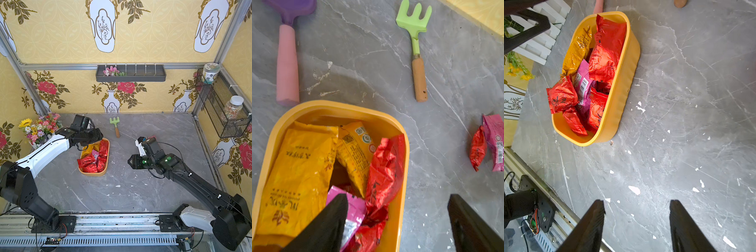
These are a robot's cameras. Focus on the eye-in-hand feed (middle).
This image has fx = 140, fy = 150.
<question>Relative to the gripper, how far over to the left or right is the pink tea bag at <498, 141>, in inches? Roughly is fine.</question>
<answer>right by 10</answer>
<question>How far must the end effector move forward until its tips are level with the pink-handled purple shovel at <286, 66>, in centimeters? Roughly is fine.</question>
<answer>14</answer>
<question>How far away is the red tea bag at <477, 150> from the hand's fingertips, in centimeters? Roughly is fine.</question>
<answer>29</answer>
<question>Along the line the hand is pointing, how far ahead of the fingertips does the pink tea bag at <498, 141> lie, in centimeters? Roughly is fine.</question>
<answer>22</answer>
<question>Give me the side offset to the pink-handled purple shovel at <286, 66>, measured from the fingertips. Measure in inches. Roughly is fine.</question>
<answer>left by 6</answer>
